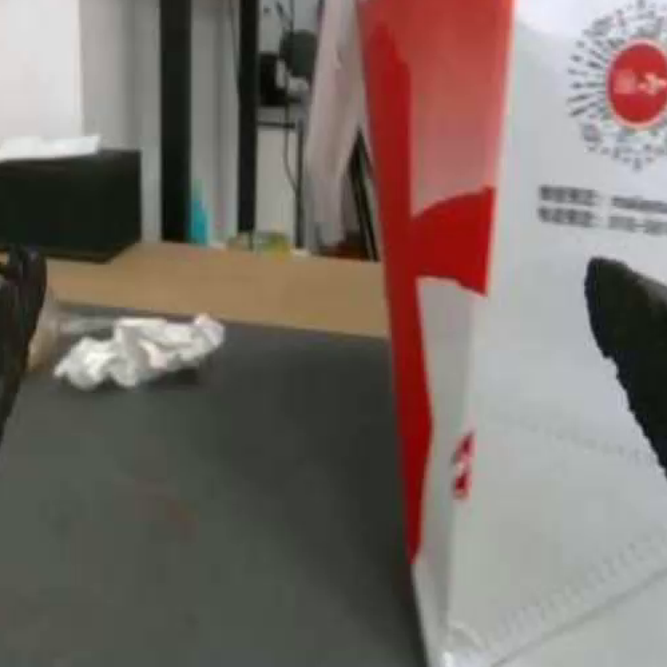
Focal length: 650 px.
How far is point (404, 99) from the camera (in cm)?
27.2
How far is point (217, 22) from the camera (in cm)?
143.8
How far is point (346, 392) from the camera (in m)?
0.517
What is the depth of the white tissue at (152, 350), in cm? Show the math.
True span ≈ 12.5 cm
Opposite edges: (64, 356), (218, 347)
Apparent span = √((218 − 64)² + (356 − 347)²) = 154 px
Depth = focal length × true span ÷ apparent span = 650 × 12.5 ÷ 154 = 52.8 cm
